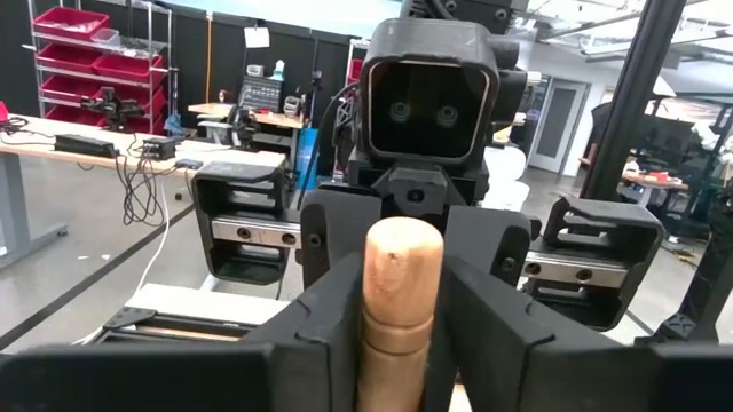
Kindly provide the distance between the spot at pixel (275,118) and the spot at pixel (64,141). (Unit: feet) Round it. Just the number.
9

Compute the depth of the spot at pixel (275,118) in camera coordinates. (Unit: feet) Round it. Just the number.
14

What's the distance to the spot at pixel (590,125) from the camera position (feet)? Round it. Just the number.
17

I need to know: is the spot at pixel (566,39) nearer the camera than the spot at pixel (670,278) is? Reply YES or NO.
NO

Determine whether the spot at pixel (325,145) is positioned at a distance of less than 30 feet from the camera. Reply YES or NO.
YES

Is the camera closer to the spot at pixel (157,123) than to the spot at pixel (64,141)? Reply YES or NO.
NO

What's the distance between the spot at pixel (157,123) and the spot at pixel (325,145) (feet)? Round it. Just the number.
6

